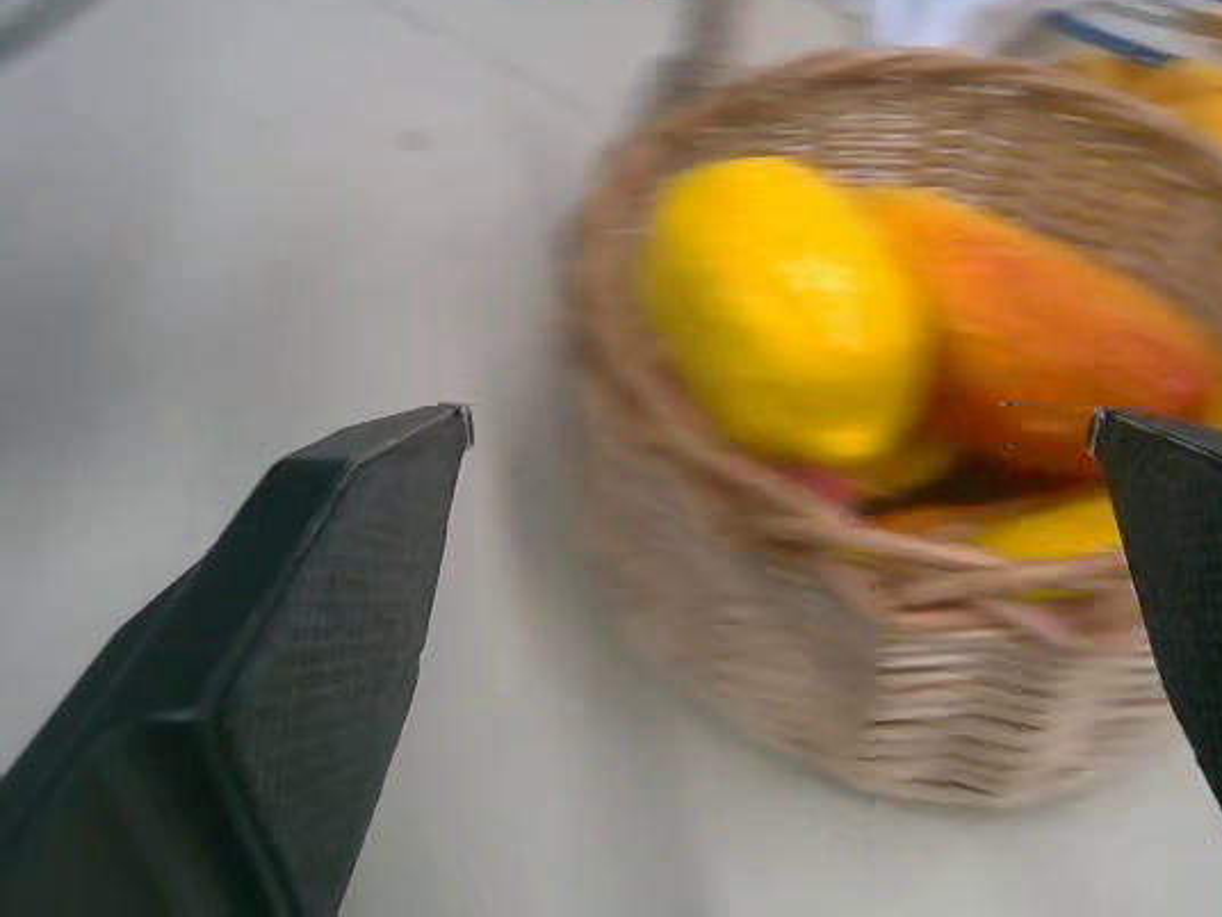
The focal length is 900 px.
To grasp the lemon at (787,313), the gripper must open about 55 millimeters.
